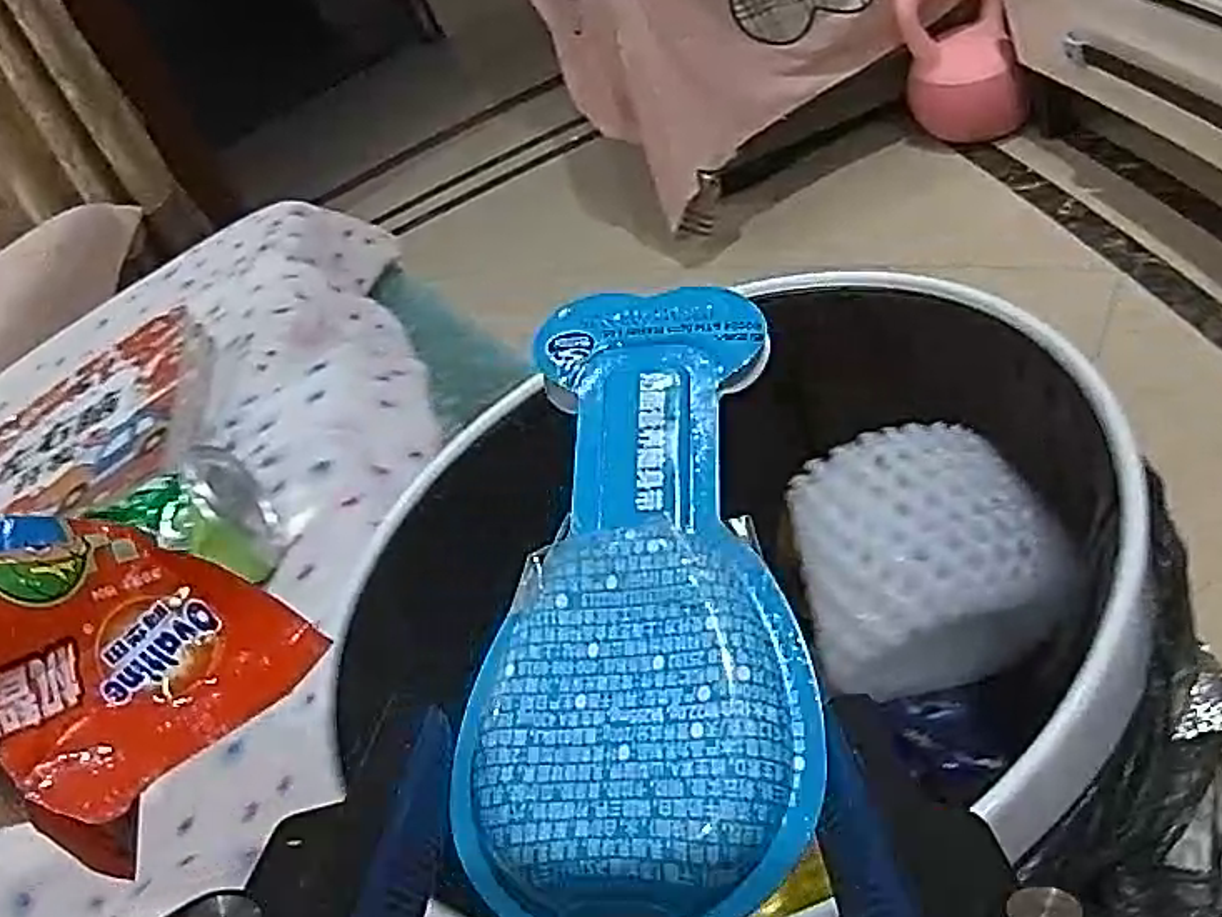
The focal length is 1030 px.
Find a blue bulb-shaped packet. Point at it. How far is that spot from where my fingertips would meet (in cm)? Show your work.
Where the fingertips would meet: at (630, 739), depth ≈ 12.9 cm
Blue bulb-shaped packet: at (644, 646), depth ≈ 11.6 cm
Forward = object depth − fingertip depth = 11.6 − 12.9 = -1.3 cm
Right of the fingertips ≈ 0.1 cm
Down from the fingertips ≈ -1.5 cm
Straight-line distance = √(forward² + right² + down²) = √((-1.3)² + 0.1² + (-1.5)²) = 2.0 cm
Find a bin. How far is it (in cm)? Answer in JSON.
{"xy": [1116, 634], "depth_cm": 16.0}
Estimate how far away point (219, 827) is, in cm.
25.7
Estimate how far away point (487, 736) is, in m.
0.112
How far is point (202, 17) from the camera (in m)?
3.116
